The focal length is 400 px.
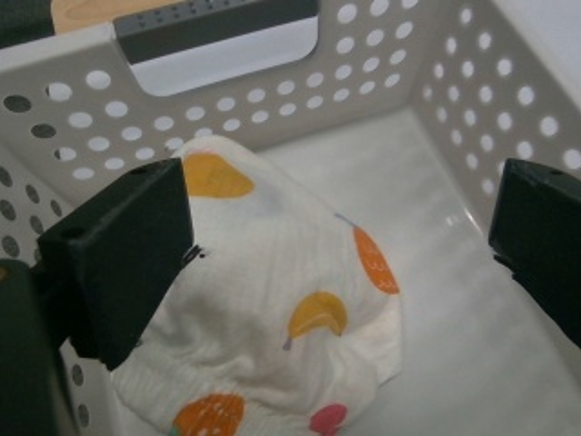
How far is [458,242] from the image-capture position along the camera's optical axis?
0.631 feet

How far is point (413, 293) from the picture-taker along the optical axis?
18.3 cm

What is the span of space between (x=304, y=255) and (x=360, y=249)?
0.037 meters

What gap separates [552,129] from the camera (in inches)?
5.39

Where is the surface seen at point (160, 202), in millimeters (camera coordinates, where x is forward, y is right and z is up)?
(90, -29, 3)

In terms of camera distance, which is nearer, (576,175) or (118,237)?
(118,237)

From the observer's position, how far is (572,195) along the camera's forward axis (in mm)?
75

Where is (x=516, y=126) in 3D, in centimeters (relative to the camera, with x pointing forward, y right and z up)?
(15.3, 9.1, 3.7)

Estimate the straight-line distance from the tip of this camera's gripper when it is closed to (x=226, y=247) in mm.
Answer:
41

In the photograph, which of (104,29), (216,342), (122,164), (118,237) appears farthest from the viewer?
(122,164)

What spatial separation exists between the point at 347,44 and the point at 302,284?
0.112 m

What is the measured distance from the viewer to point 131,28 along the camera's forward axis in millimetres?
145

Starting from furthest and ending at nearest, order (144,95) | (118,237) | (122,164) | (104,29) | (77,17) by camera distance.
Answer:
1. (77,17)
2. (122,164)
3. (144,95)
4. (104,29)
5. (118,237)

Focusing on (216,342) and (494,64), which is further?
(494,64)

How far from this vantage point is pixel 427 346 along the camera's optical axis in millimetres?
174

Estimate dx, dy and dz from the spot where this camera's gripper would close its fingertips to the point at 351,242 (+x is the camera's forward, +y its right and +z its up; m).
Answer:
(0.053, 0.009, -0.008)

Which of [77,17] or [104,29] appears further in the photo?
[77,17]

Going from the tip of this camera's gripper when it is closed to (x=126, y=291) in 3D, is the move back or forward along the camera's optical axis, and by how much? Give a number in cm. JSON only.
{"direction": "back", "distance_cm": 3.2}

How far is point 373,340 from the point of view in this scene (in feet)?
0.544

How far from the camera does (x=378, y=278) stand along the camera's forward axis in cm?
16.7

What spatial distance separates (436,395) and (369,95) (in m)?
0.151

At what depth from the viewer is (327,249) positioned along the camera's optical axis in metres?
0.148

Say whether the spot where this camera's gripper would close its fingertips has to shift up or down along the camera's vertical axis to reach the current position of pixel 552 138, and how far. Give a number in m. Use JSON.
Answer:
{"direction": "up", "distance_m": 0.031}

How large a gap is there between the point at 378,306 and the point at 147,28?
0.458 feet

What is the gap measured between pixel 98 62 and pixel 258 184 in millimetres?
73

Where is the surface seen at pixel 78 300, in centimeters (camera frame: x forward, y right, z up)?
(7.0, -3.6, -1.4)

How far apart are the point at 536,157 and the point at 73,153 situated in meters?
0.193
